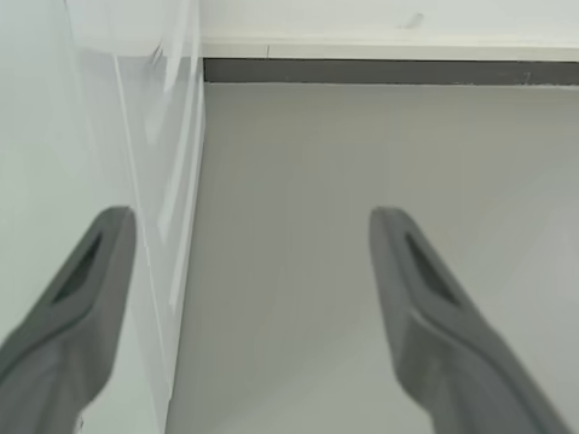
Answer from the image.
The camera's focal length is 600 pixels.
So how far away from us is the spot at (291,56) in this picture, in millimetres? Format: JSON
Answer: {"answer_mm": 900}
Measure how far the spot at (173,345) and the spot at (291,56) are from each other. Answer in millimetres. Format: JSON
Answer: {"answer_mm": 522}
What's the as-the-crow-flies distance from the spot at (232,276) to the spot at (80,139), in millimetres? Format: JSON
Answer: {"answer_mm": 425}
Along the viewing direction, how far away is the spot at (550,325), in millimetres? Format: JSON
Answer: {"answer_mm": 640}
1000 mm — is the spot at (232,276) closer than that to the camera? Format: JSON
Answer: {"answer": true}
